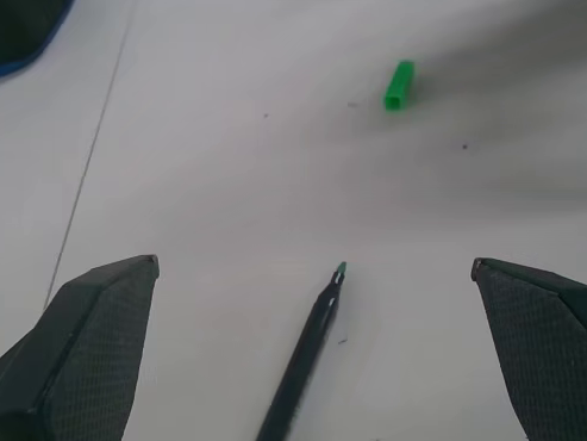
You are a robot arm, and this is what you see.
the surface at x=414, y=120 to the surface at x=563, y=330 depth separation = 16.6 centimetres
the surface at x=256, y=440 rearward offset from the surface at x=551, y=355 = 8.3 centimetres
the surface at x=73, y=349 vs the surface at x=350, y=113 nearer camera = The surface at x=73, y=349
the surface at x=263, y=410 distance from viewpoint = 17.1 centimetres
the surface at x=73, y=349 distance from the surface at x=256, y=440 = 11.4 centimetres
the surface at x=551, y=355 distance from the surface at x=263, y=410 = 11.9 centimetres
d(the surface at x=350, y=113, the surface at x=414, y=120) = 3.5 centimetres
